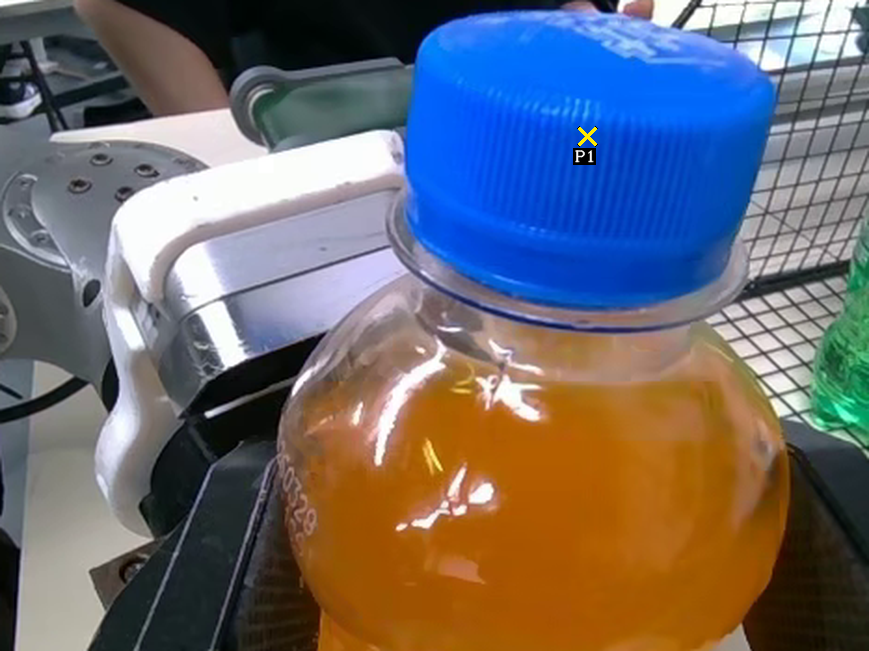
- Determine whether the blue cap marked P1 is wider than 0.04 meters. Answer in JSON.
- {"value": false}
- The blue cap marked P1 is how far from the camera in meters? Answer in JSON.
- {"value_m": 0.051}
